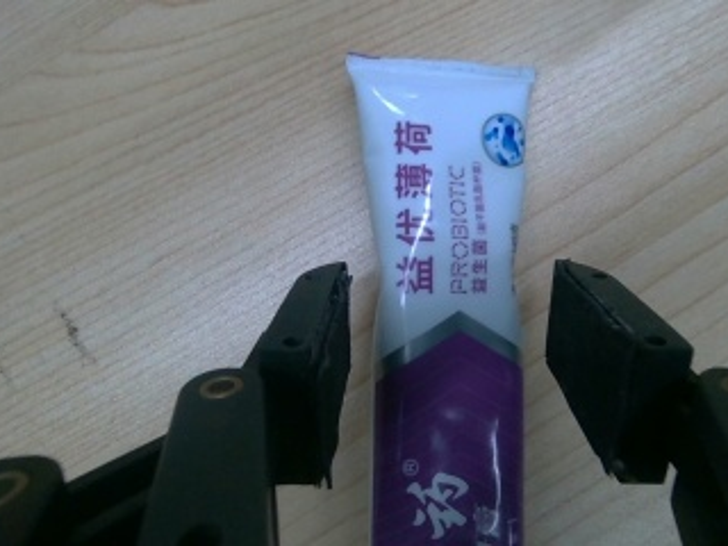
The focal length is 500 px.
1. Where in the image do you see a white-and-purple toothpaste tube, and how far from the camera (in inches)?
(x=447, y=308), 4 in
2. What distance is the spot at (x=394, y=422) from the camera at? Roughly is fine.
4 in
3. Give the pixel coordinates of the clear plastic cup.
I can't tell, because I don't see any clear plastic cup.
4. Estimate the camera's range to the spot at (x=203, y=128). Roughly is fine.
5 in
